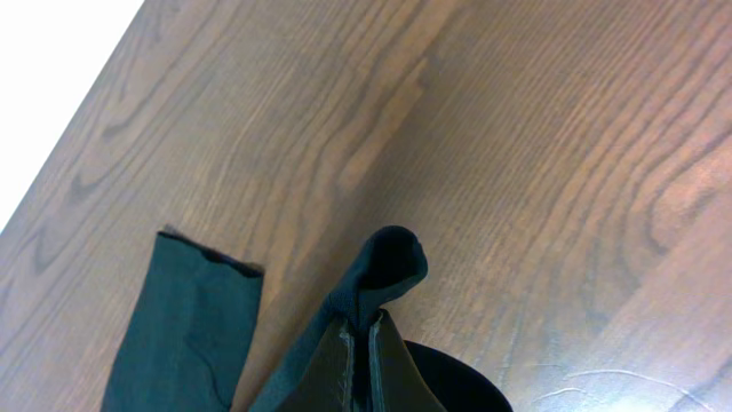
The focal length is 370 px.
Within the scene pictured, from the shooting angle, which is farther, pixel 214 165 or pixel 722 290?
pixel 214 165

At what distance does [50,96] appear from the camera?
0.405 meters

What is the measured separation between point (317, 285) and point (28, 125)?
0.386 m

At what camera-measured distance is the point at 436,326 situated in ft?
0.803

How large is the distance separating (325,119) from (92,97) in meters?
0.309

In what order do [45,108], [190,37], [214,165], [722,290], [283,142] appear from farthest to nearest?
1. [45,108]
2. [190,37]
3. [214,165]
4. [283,142]
5. [722,290]

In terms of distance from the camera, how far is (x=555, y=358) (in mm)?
217

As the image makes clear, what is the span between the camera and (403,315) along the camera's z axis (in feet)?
0.833

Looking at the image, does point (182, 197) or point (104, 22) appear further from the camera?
point (104, 22)

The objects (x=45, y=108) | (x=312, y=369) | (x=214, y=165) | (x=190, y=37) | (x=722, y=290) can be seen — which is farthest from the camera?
(x=45, y=108)

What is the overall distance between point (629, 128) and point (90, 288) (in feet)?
1.573

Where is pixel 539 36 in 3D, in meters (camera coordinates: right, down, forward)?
(0.119, -0.114, 0.249)

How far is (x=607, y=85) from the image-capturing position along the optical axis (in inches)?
9.02

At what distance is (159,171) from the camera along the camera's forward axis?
1.188ft

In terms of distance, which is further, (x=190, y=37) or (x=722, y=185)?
(x=190, y=37)

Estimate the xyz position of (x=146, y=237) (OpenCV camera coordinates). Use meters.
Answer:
(-0.207, 0.032, 0.355)

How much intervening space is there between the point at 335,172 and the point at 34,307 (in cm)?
37.9

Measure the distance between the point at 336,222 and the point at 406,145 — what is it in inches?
3.05

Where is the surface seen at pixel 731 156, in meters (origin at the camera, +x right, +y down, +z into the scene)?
(0.202, -0.026, 0.202)

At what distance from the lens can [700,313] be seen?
0.645 feet

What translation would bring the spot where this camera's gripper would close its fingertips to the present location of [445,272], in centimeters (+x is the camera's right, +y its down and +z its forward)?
(5.6, 1.1, 15.3)

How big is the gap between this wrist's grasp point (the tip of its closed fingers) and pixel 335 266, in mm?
185

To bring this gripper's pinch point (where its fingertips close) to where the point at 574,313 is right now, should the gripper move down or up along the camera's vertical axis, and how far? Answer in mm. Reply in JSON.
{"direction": "down", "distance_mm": 29}

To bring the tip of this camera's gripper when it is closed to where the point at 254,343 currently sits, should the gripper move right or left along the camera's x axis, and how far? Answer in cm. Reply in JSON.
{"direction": "left", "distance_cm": 8.5}

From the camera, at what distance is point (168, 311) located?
32.9 centimetres

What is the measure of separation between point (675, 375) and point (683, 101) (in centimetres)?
15.4

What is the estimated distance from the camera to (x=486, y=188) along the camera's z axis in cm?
24.7
